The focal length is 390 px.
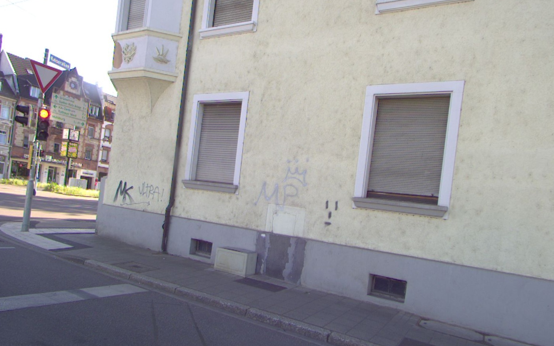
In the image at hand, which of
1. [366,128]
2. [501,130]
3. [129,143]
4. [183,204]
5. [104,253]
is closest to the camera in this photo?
[501,130]

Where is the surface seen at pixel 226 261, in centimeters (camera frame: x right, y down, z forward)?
(-98, 166, 745)

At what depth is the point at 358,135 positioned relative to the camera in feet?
23.0

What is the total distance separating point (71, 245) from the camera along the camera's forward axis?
866cm

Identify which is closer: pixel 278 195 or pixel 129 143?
pixel 278 195

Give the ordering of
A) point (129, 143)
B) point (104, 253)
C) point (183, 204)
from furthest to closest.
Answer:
point (129, 143), point (183, 204), point (104, 253)

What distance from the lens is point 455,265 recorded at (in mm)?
5984

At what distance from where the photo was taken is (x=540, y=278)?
5498 mm

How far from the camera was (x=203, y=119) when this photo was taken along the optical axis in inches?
354

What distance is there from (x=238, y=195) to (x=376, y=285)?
323 cm

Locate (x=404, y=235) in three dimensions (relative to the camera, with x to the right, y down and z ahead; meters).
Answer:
(2.09, 1.00, 6.44)

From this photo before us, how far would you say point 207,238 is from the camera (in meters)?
8.26

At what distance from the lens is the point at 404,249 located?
640 centimetres

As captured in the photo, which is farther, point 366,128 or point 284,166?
point 284,166

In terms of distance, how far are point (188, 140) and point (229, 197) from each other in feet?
5.77

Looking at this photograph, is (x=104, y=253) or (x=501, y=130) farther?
(x=104, y=253)

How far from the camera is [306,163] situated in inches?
294

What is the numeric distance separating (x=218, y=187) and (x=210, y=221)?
2.54 ft

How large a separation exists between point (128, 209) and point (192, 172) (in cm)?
219

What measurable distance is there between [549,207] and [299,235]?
12.7 ft

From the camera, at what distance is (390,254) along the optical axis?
648 cm

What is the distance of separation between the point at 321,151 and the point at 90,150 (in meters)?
65.5

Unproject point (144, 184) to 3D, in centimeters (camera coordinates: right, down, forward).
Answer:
(-328, 27, 948)
